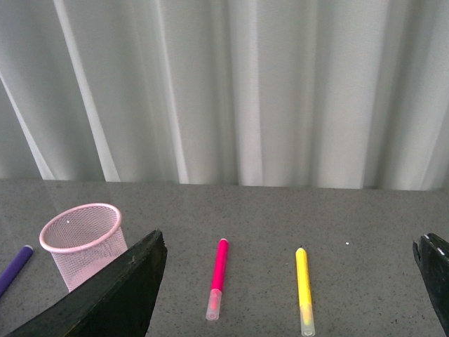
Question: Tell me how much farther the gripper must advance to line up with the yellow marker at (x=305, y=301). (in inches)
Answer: 7.3 inches.

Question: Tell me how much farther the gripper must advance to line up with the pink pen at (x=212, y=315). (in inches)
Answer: 6.7 inches.

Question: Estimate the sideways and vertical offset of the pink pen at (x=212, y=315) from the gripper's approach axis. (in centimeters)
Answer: Left 6.5 centimeters / down 26.9 centimeters.

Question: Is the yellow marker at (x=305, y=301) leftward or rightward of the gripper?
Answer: Right.

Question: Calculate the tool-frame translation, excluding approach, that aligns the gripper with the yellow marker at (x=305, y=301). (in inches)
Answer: Right 1.9 inches / down 10.4 inches.

